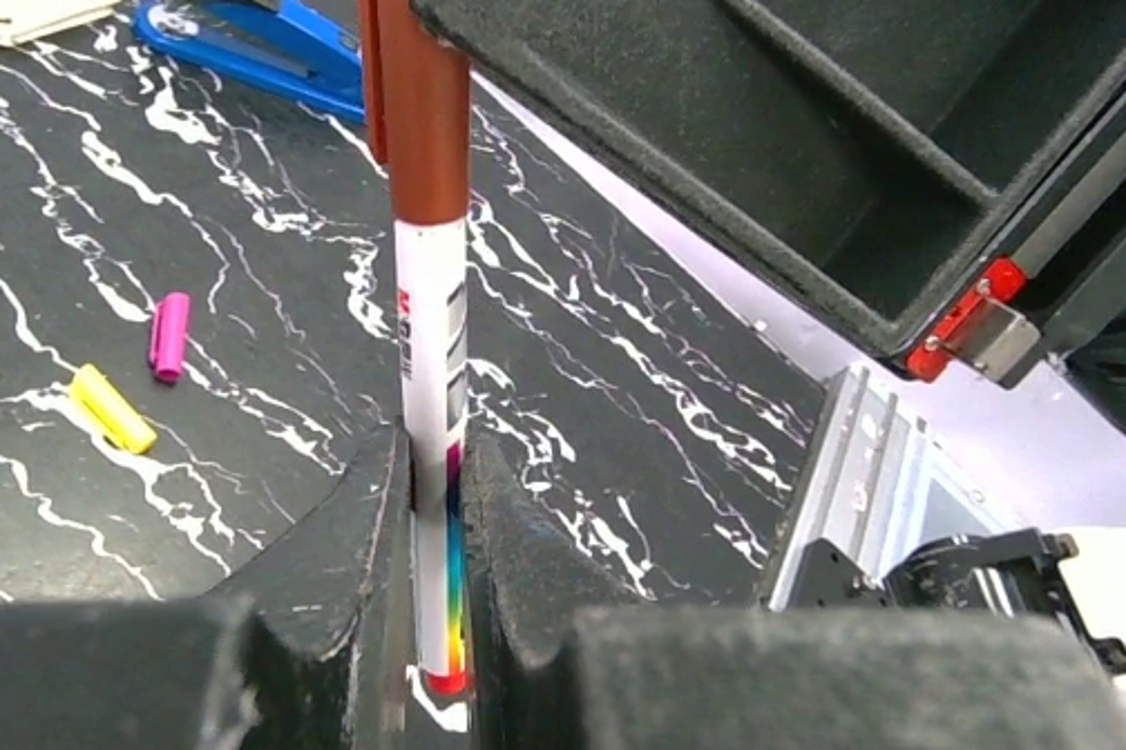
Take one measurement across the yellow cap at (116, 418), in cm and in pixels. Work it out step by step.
Actual size: about 4.2 cm
Endpoints: (76, 374), (145, 450)
Size in pixels = sqrt((145 - 76)^2 + (450 - 374)^2) = 103 px
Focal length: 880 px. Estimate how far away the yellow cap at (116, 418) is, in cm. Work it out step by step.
Distance from the camera = focal length * actual size / size in pixels = 880 * 4.2 / 103 = 35.9 cm
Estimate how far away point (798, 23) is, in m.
0.110
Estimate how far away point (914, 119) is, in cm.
12.2
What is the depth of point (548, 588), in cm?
8.4
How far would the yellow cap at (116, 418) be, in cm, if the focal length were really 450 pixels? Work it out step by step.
Distance from the camera = focal length * actual size / size in pixels = 450 * 4.2 / 103 = 18.3 cm
